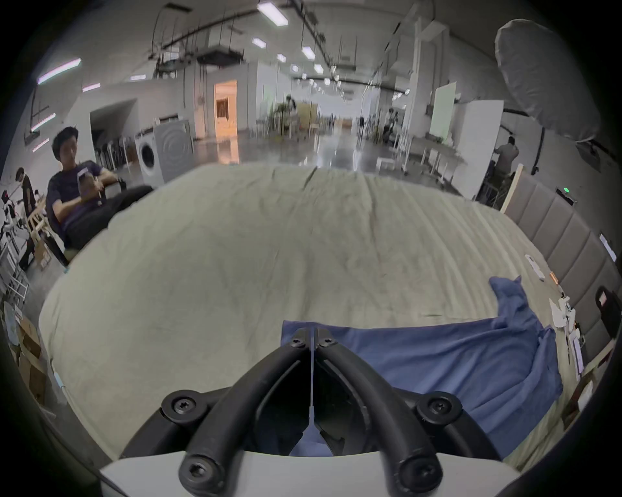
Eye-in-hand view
[INFO] measured depth of point (184, 277): 29.3 cm
[INFO] measured depth of point (299, 188): 62.5 cm
[INFO] measured depth of point (383, 118): 527.5 cm
[INFO] measured depth of point (363, 169): 275.2 cm
